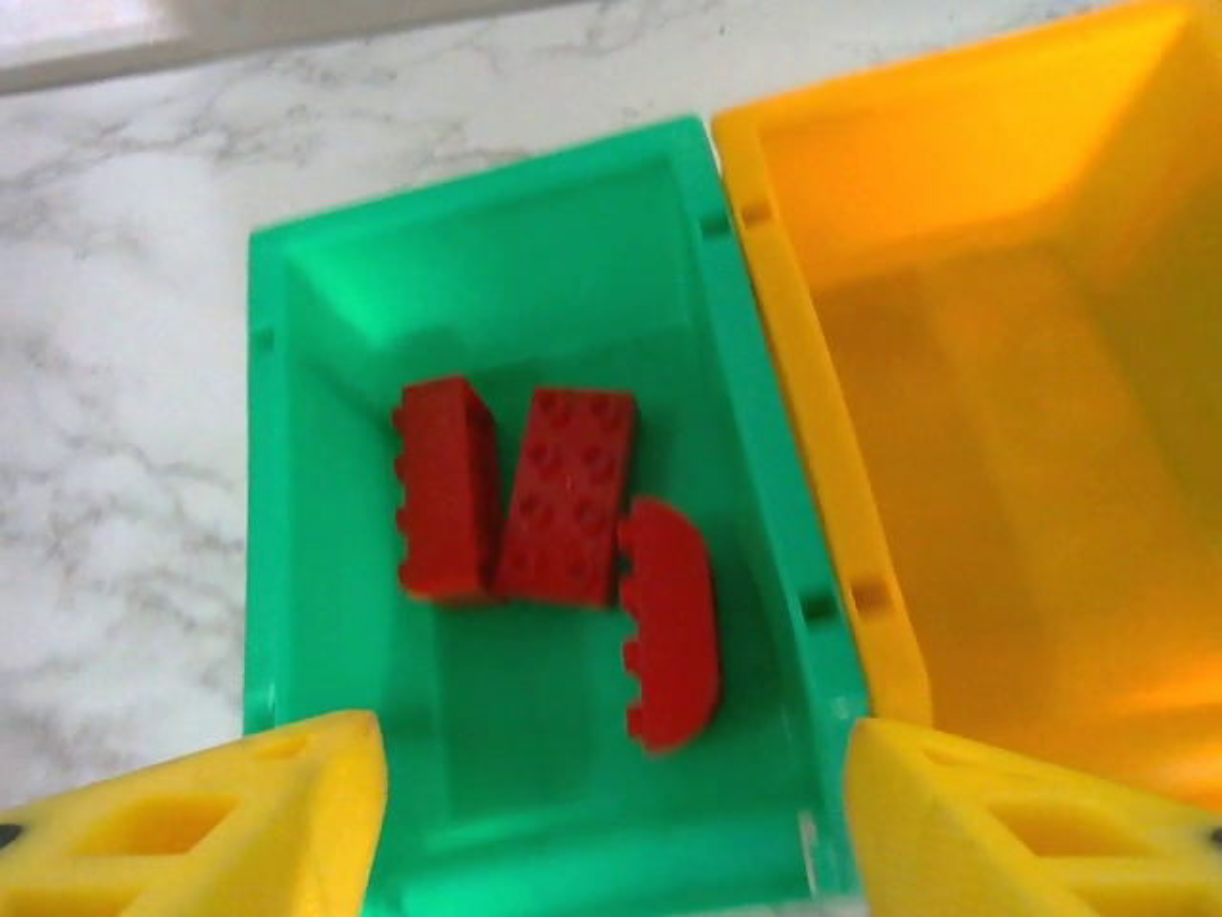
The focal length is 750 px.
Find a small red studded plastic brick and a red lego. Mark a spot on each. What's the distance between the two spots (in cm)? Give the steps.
Small red studded plastic brick: pixel (447, 520), depth ≈ 20.7 cm
Red lego: pixel (558, 543), depth ≈ 20.9 cm
Gap in the image plane ≈ 3.1 cm
Depth gap = 20.9 - 20.7 = 0.2 cm
Distance = sqrt(gap in the image plane^2 + depth gap^2) = sqrt(3.1^2 + 0.2^2) = 3.1 cm
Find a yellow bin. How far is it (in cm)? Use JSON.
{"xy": [982, 228], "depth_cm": 23.2}
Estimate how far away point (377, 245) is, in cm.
19.2
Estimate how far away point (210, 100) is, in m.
0.331
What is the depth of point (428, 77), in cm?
31.4
